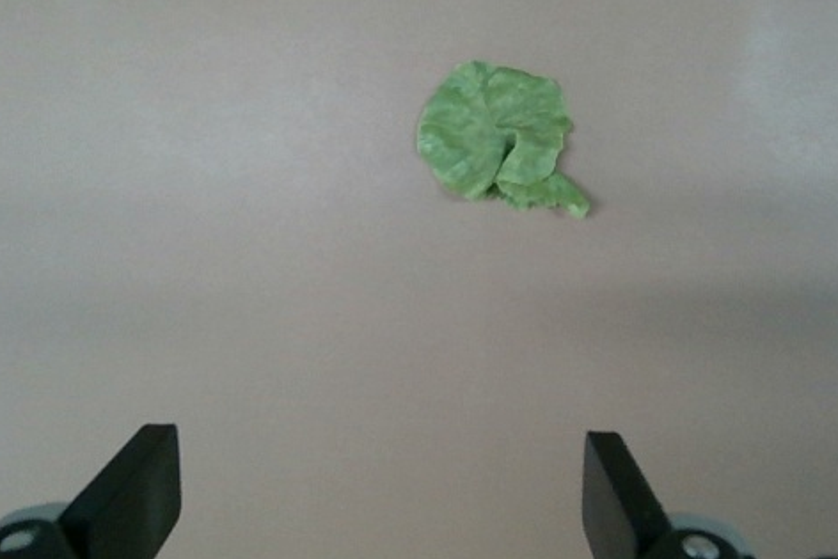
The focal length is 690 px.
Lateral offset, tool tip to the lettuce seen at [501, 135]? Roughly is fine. 0.07 m right
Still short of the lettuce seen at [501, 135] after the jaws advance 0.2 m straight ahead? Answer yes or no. Yes
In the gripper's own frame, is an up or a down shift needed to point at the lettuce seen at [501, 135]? Up
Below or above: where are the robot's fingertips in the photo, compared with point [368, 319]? Below
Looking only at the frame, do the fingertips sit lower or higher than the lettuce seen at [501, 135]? Lower
